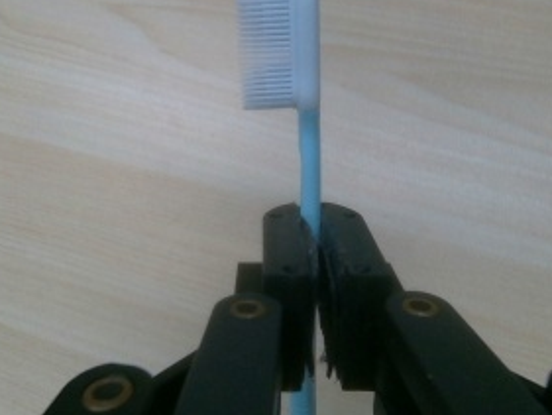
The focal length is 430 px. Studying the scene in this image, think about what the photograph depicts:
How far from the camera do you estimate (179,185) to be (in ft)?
0.601

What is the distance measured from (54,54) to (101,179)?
0.066m

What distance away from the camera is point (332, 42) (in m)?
0.179

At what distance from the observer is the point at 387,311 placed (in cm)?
7.1

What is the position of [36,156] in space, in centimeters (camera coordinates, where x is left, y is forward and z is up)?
(11.1, 19.4, 2.4)

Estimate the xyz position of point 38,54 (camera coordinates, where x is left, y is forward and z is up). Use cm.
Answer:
(11.3, 20.0, 7.3)

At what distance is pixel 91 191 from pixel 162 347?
75 mm

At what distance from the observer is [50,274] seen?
188mm

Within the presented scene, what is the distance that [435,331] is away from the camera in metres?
0.065

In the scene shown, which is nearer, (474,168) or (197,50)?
(474,168)

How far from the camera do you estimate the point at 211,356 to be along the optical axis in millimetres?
60

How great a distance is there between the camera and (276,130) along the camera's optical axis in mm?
180

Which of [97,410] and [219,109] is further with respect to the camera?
[219,109]

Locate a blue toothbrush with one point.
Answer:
[305, 152]

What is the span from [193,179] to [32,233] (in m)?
0.079

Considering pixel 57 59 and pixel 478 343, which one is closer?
pixel 478 343

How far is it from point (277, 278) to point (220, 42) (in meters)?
0.141

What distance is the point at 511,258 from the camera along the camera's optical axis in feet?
0.527
